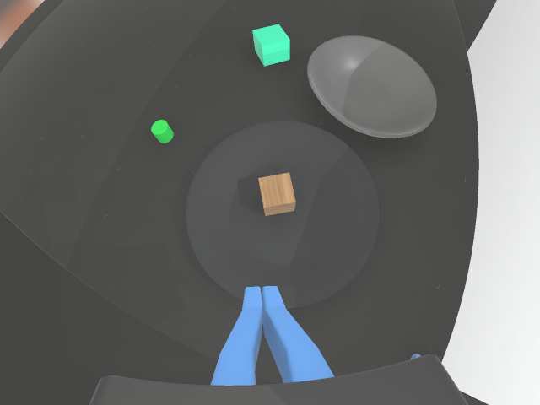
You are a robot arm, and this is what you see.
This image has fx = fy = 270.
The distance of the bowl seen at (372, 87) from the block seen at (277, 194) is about 0.204 metres.
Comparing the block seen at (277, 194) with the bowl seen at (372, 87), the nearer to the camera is the block.
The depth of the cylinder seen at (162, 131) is 0.283 metres.
